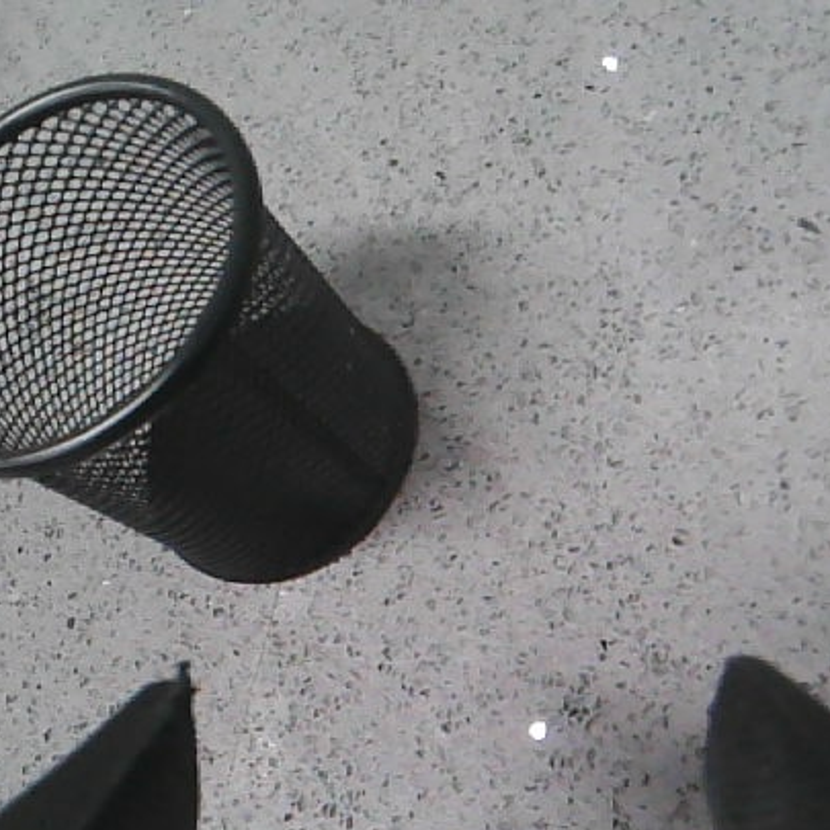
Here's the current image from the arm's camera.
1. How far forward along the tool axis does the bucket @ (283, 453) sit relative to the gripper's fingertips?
111 mm more.
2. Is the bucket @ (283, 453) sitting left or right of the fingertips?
Going by the photo, left.
